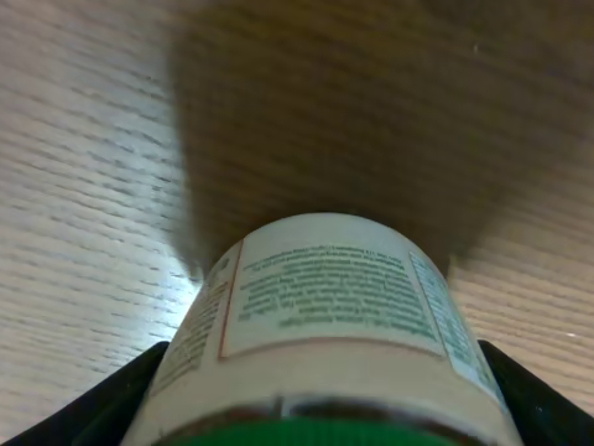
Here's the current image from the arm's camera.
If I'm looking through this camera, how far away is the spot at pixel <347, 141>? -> 95mm
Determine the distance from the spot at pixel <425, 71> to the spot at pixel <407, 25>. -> 10mm
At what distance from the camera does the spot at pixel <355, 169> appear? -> 98mm
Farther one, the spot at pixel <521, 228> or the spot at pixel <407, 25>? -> the spot at pixel <521, 228>
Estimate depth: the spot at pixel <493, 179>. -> 100mm
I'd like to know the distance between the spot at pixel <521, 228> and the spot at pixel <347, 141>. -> 54mm
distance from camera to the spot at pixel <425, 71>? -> 88mm
